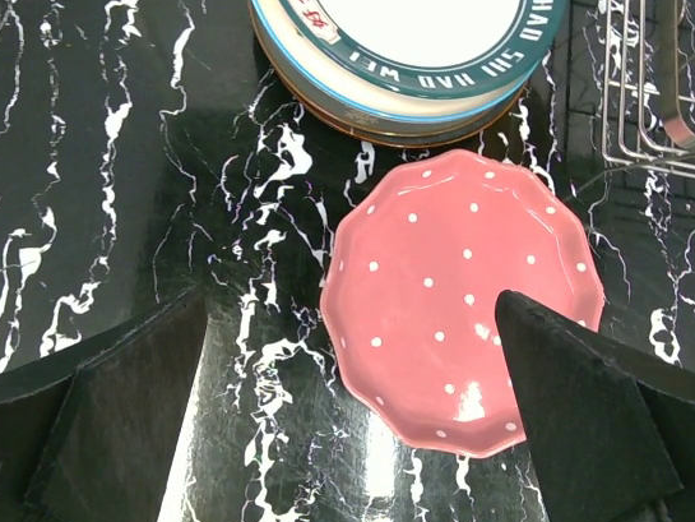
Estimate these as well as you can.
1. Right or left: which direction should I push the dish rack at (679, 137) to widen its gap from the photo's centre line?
right
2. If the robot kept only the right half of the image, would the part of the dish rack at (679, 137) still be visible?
yes
